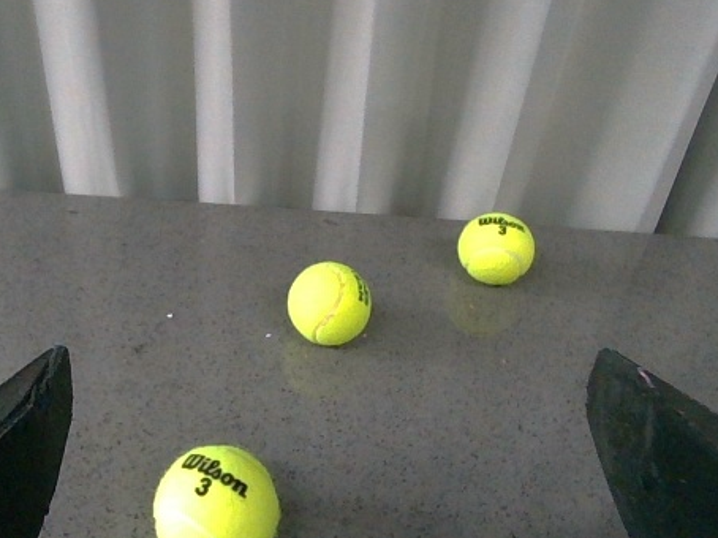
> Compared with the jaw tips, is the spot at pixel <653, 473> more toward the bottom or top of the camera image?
bottom
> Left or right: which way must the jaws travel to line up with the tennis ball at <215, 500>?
left
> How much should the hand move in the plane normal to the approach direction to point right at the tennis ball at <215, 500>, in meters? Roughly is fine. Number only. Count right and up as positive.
-0.03, -0.21
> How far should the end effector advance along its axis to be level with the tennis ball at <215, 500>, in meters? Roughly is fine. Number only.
0.14
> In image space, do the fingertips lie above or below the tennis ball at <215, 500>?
above
